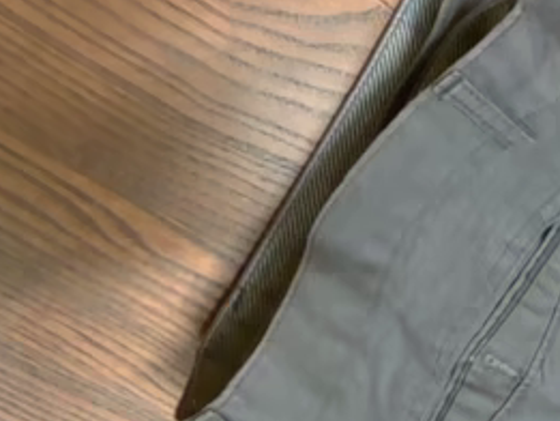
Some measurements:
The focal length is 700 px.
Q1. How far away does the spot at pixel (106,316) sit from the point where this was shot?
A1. 11.3 inches

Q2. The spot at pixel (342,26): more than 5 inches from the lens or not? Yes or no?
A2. yes

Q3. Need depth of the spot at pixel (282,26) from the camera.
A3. 10.9 inches

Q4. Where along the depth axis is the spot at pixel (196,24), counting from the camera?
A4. 10.6 inches

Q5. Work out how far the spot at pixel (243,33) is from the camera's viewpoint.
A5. 10.8 inches

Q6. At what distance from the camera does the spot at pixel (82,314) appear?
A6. 11.2 inches

